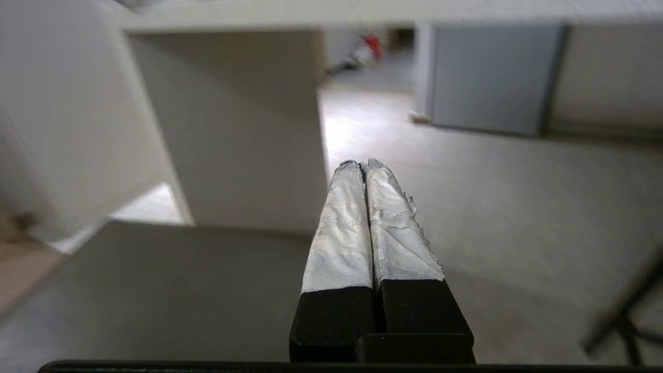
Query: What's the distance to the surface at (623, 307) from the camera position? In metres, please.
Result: around 0.73 m
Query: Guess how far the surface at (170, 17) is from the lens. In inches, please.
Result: around 20 in
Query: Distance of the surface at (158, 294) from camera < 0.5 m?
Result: yes
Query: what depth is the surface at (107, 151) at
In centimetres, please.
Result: around 160 cm
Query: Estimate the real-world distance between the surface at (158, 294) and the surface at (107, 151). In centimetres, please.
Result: around 154 cm
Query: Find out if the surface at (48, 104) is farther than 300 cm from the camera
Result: no
